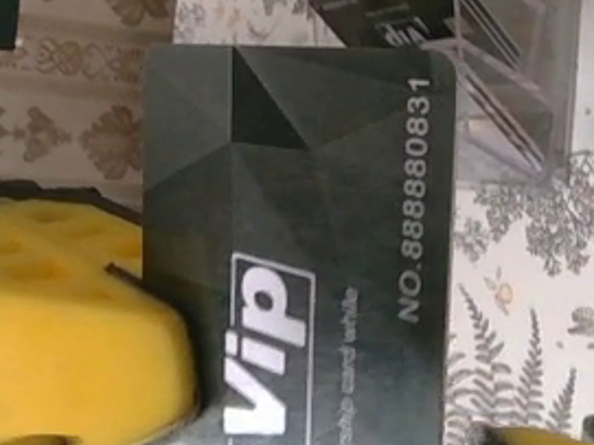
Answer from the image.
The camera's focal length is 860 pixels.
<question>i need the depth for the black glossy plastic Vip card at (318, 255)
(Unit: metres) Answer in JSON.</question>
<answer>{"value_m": 0.106}</answer>
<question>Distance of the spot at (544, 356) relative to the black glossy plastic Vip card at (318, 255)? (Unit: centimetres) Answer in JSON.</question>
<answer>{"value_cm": 24.0}</answer>
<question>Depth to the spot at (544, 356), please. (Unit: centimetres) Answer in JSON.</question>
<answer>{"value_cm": 32.4}</answer>
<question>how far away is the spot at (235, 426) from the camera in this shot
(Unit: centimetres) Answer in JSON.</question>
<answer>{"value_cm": 12.1}</answer>
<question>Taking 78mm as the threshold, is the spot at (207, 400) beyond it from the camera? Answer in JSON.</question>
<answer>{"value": true}</answer>
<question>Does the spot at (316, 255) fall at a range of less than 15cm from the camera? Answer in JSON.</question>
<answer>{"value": true}</answer>
